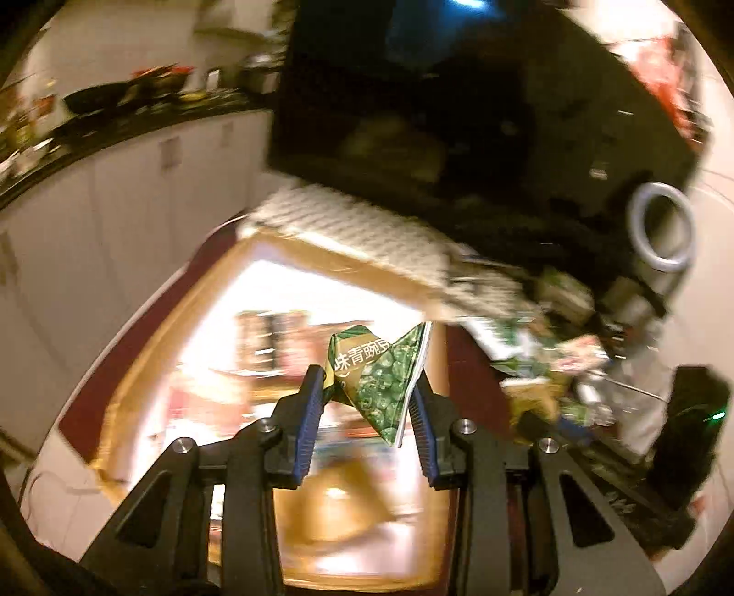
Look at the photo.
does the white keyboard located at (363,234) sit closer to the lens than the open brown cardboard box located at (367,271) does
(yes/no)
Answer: no
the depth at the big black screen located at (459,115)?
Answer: The distance from the camera to the big black screen located at (459,115) is 30.9 centimeters.
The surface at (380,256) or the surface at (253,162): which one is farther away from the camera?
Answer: In this photo, of the surface at (380,256) and the surface at (253,162), the more distant one is the surface at (253,162).
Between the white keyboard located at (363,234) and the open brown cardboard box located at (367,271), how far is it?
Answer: The vector from the open brown cardboard box located at (367,271) to the white keyboard located at (363,234) has a length of 7.9 centimeters.
